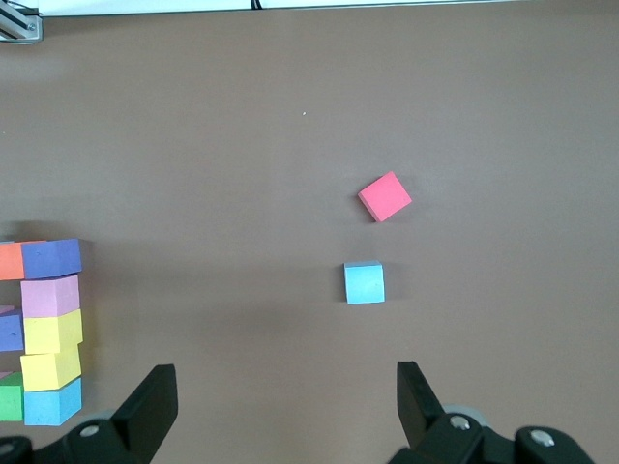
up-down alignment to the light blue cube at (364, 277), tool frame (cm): down 6.1
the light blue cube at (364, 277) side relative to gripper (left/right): right
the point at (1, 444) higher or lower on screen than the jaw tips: lower
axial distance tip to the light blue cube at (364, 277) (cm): 42.9
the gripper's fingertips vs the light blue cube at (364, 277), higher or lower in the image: lower
